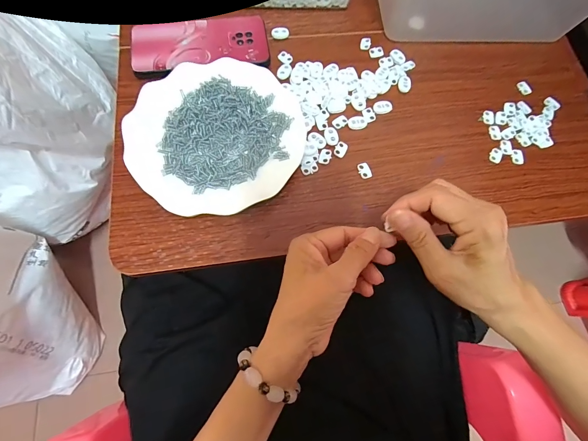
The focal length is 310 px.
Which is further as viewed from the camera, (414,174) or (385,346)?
(385,346)

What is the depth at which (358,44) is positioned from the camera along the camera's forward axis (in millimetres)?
405

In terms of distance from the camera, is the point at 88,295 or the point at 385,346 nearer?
the point at 385,346

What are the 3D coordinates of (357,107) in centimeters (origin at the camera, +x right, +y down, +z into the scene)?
(7.6, -13.5, 36.9)

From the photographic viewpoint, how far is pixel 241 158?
333 millimetres

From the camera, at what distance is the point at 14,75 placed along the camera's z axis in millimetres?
470

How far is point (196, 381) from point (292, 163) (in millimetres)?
303

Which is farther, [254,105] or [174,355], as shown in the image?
[174,355]

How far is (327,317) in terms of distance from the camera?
0.719 ft

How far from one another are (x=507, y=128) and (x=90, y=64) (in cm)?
72.2

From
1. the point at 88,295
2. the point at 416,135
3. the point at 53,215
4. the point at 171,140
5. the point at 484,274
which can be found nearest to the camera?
the point at 484,274

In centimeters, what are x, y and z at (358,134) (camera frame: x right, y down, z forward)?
(7.5, -10.0, 35.8)

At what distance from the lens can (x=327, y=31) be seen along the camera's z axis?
0.411m

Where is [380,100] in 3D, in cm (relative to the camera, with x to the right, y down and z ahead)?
(10.7, -14.8, 37.9)

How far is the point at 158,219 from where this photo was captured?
0.315 m

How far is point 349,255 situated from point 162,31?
0.366m

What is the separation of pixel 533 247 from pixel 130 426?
3.589ft

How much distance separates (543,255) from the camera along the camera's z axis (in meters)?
0.916

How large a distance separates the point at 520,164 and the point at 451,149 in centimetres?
8.0

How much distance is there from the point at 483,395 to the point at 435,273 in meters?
0.208

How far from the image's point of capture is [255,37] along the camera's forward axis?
38.6 centimetres

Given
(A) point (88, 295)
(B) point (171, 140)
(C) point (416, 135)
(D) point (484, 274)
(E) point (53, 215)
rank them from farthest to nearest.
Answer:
1. (A) point (88, 295)
2. (E) point (53, 215)
3. (C) point (416, 135)
4. (B) point (171, 140)
5. (D) point (484, 274)

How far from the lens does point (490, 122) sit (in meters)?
0.374
